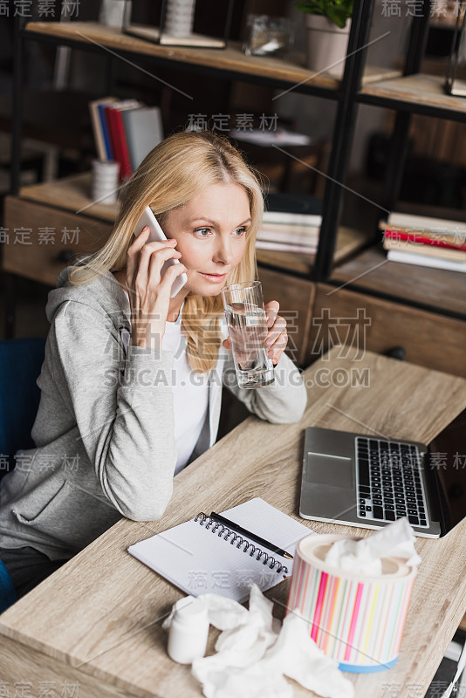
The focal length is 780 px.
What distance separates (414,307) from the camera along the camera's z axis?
76.9 inches

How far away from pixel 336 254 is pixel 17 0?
1.12m

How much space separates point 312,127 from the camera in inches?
251

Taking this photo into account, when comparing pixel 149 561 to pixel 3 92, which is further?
pixel 3 92

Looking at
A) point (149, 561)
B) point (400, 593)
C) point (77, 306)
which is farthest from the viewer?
point (77, 306)

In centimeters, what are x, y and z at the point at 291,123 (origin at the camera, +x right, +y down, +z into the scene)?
(33, -126, 434)

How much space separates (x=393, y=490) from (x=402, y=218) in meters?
0.95

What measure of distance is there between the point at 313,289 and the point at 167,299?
792mm

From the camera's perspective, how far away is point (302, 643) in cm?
93

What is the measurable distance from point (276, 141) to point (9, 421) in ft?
10.2

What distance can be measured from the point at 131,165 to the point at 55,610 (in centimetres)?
172

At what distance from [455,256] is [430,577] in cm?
114

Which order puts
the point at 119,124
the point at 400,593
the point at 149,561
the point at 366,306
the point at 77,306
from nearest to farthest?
1. the point at 400,593
2. the point at 149,561
3. the point at 77,306
4. the point at 366,306
5. the point at 119,124

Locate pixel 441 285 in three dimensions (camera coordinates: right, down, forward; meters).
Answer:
(0.55, -0.17, 2.04)

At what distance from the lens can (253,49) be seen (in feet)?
6.72

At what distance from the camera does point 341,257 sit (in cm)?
220

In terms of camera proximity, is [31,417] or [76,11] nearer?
[31,417]

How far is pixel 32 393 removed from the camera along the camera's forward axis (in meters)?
1.57

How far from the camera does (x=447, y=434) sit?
159cm

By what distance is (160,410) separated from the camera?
4.09 ft

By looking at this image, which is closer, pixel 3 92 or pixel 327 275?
pixel 327 275

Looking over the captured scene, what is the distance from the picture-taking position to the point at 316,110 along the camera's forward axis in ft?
20.7

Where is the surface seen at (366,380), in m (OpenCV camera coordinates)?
(0.32, 0.08, 1.84)
